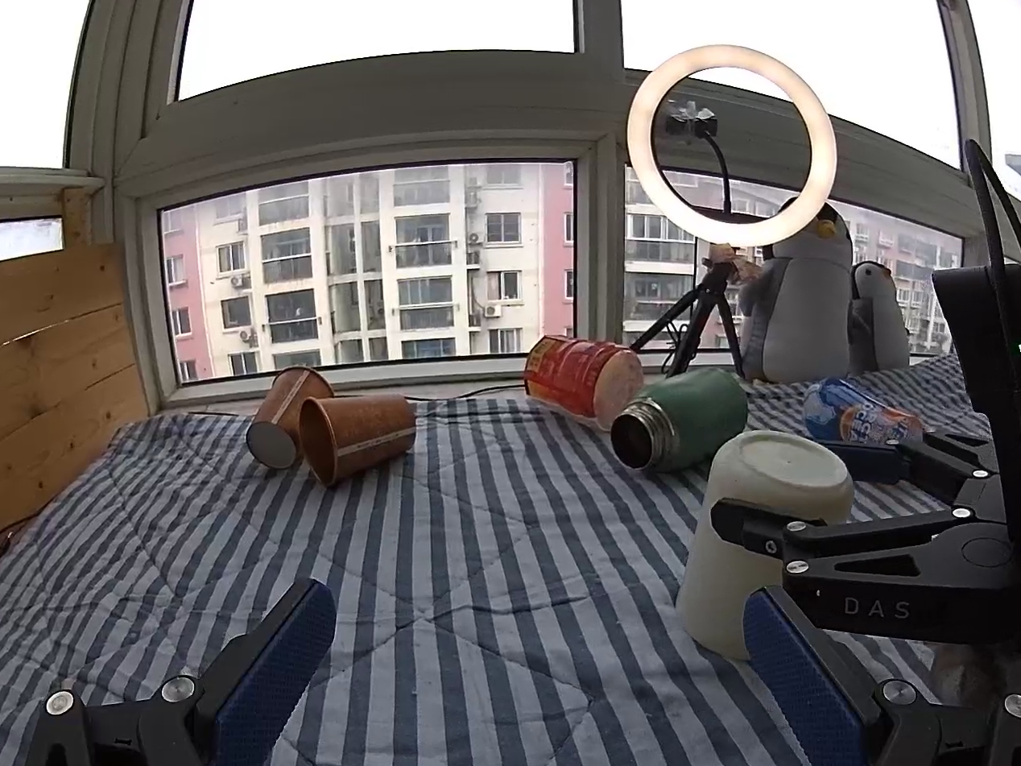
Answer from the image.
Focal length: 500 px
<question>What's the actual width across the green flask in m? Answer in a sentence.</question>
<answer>The true width of the green flask is 0.074 m.</answer>
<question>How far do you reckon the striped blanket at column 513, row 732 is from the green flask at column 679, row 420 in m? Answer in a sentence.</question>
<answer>The distance of the striped blanket at column 513, row 732 from the green flask at column 679, row 420 is about 0.270 m.</answer>
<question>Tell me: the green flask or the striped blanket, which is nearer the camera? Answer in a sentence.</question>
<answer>For the green flask versus the striped blanket, closer to the camera is the striped blanket.</answer>
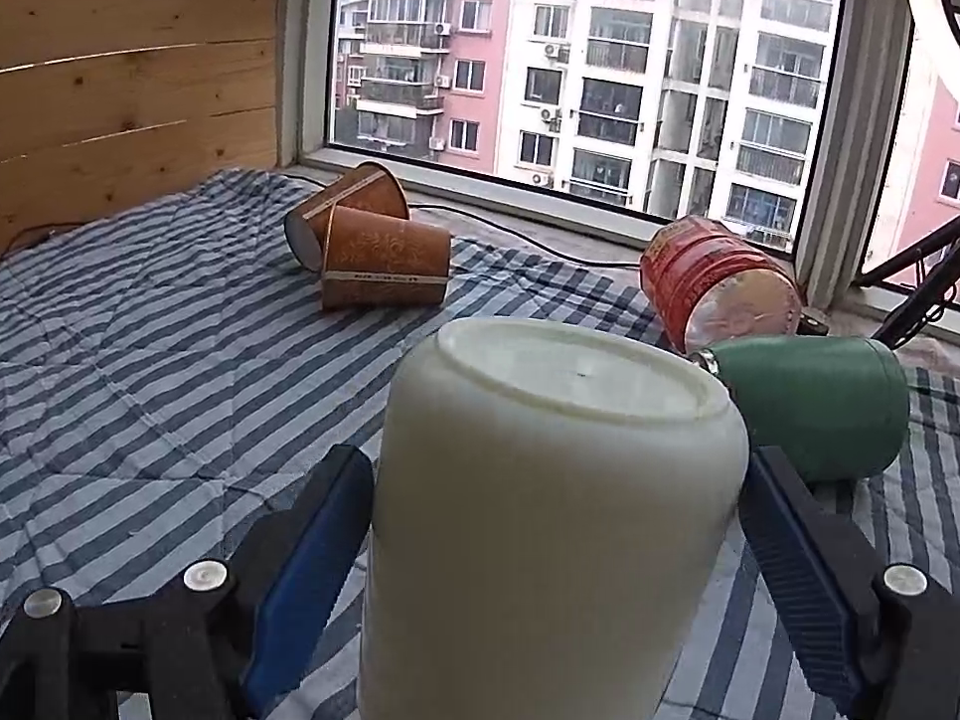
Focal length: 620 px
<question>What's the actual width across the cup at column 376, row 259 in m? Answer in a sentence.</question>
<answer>The true width of the cup at column 376, row 259 is 0.085 m.</answer>
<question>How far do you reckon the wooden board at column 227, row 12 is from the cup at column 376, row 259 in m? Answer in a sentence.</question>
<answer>The distance of the wooden board at column 227, row 12 from the cup at column 376, row 259 is about 0.492 m.</answer>
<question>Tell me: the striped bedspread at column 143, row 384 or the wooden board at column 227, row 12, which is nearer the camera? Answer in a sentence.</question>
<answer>For the striped bedspread versus the wooden board at column 227, row 12, closer to the camera is the striped bedspread.</answer>
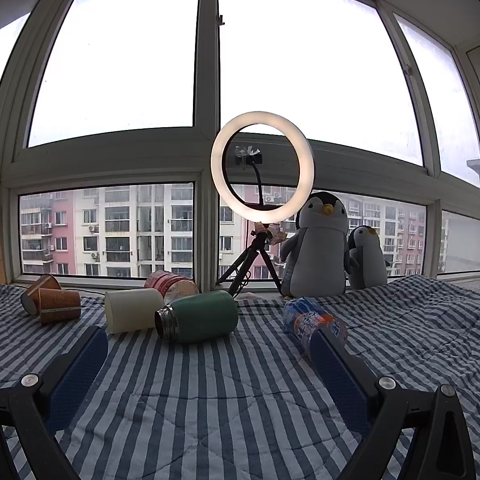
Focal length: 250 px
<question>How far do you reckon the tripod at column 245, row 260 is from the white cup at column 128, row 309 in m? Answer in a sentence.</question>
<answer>The distance of the tripod at column 245, row 260 from the white cup at column 128, row 309 is about 0.307 m.</answer>
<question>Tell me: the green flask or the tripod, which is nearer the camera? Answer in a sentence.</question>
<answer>For the green flask versus the tripod, closer to the camera is the green flask.</answer>
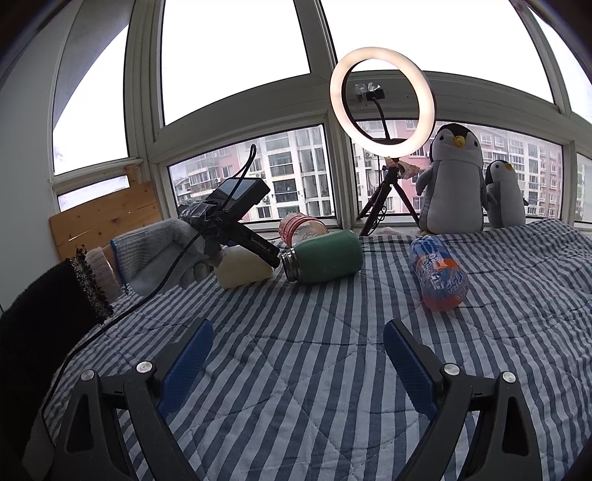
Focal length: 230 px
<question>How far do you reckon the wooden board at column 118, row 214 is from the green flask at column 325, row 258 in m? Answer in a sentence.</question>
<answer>The distance of the wooden board at column 118, row 214 from the green flask at column 325, row 258 is about 0.725 m.</answer>
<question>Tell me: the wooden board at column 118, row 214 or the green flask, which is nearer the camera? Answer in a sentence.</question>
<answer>For the wooden board at column 118, row 214 versus the green flask, closer to the camera is the green flask.</answer>
